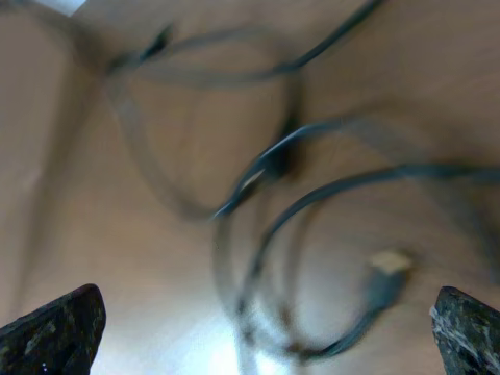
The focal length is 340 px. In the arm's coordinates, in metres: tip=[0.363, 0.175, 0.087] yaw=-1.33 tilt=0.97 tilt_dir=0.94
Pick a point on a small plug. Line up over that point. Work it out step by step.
Small plug: pixel (392, 264)
Going straight down, the gripper lands at: (411, 295)
Error right in the picture: about -0.009 m
Error up in the picture: about 0.015 m
Picture right, in the arm's axes = (cos(yaw), sin(yaw)) = (cos(-1.33), sin(-1.33)) = (0.238, -0.971)
Picture up, in the arm's axes = (-sin(yaw), cos(yaw)) = (0.971, 0.238)
Move = error right * picture right + error up * picture up = -0.009 * (0.238, -0.971) + 0.015 * (0.971, 0.238) = (0.012, 0.012) m
Target = tip + move = (0.363, 0.175) + (0.012, 0.012) = (0.375, 0.187) m
Distance to move = sqrt(0.012^2 + 0.012^2) = 0.017 m
Lined up already (within 0.02 m)? 0.017 < 0.02, so yes
